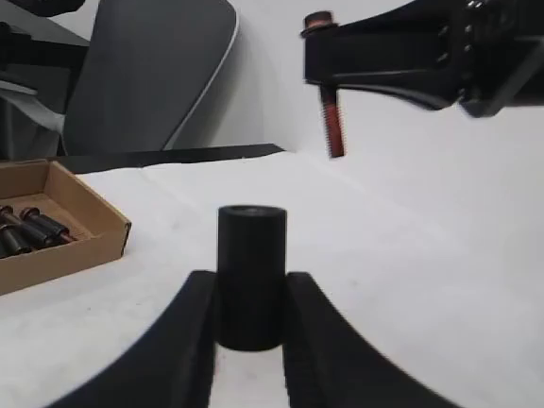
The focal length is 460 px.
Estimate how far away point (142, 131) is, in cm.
106.5
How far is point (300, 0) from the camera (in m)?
0.930
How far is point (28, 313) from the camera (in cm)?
37.4
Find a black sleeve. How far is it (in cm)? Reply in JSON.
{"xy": [251, 272], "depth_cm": 10.9}
